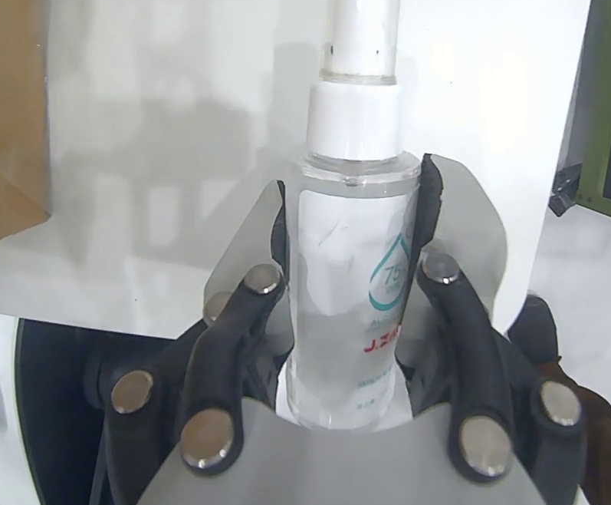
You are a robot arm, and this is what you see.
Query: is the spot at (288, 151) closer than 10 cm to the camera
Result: nope
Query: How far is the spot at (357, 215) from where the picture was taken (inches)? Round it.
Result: Somewhere near 4 in.
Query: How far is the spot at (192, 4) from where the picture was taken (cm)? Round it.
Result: Depth: 16 cm.
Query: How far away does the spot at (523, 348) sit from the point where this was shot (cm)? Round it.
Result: That's 83 cm.
